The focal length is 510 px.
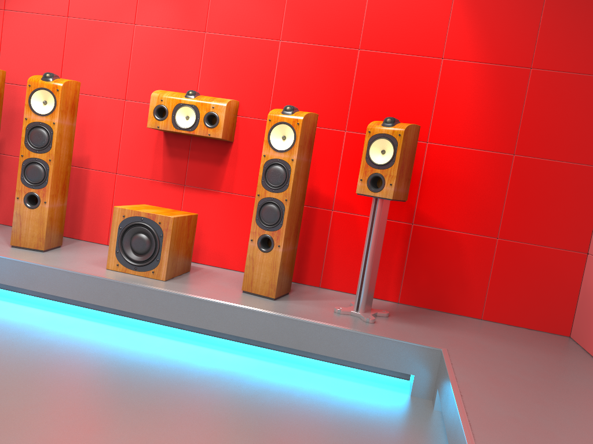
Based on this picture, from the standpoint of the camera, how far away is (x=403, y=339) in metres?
2.43

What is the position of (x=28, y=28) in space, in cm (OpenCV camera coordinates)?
(-186, -134, 356)

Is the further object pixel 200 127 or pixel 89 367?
pixel 200 127

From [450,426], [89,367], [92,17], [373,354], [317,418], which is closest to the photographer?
[450,426]

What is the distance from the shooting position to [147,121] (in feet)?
10.4

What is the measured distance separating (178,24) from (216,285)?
1731 mm

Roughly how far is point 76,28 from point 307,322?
2574 millimetres

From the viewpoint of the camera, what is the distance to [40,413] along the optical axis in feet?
5.79

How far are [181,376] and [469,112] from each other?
2165 mm

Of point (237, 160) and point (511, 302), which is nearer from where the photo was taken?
point (511, 302)

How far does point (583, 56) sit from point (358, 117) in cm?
130

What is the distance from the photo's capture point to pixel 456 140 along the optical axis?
3.06 metres

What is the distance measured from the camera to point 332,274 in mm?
3254

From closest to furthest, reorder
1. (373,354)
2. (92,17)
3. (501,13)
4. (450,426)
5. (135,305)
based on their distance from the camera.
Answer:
(450,426) < (373,354) < (135,305) < (501,13) < (92,17)

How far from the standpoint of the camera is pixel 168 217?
2787 millimetres

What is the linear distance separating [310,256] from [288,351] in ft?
2.40

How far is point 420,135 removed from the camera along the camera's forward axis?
3094 millimetres

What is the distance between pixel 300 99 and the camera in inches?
127

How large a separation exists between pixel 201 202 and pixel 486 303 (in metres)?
1.89

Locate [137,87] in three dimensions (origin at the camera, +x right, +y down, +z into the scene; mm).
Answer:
(-1061, -899, 3428)

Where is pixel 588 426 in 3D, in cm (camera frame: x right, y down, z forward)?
(100, 70, 176)

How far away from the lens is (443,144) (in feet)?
10.1

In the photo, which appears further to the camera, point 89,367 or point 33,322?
point 33,322
